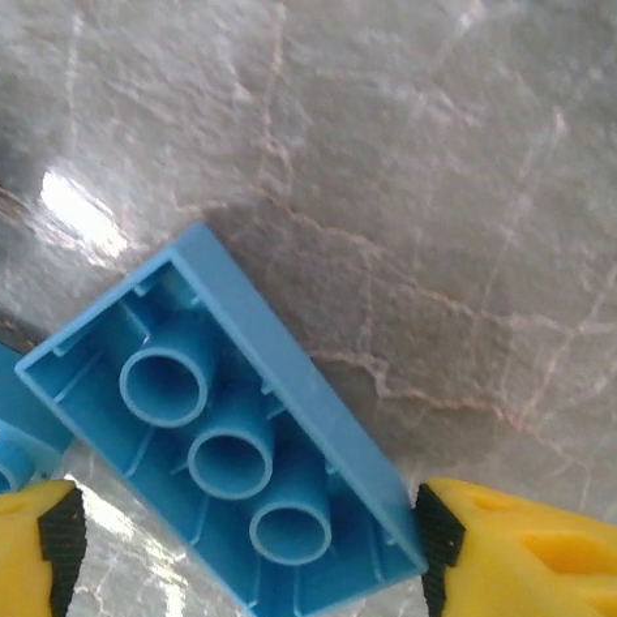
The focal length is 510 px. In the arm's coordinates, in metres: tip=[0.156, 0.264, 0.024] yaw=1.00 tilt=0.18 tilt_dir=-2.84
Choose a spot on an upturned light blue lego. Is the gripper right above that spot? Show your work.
Upturned light blue lego: pixel (241, 457)
Where the gripper would land: (248, 500)
Offset right in the image ≈ -0.001 m
Offset up in the image ≈ 0.014 m
Image right, in the arm's axes = (cos(yaw), sin(yaw)) = (cos(1.00), sin(1.00)) = (0.540, 0.841)
Image up, in the arm's axes = (-sin(yaw), cos(yaw)) = (-0.841, 0.540)
Move = offset right × image right + offset up × image up = -0.001 × (0.540, 0.841) + 0.014 × (-0.841, 0.540) = (-0.012, 0.007) m
Goal = tip + move = (0.156, 0.264) + (-0.012, 0.007) = (0.144, 0.271) m
Length of the move = √((-0.012)² + 0.007²) = 0.014 m
Lined up (within 0.02 m)? 0.014 < 0.02, so yes
